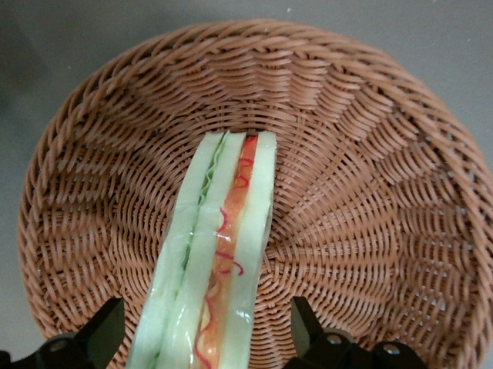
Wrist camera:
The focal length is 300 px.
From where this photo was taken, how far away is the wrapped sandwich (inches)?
5.0in
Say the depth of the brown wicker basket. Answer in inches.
7.9in
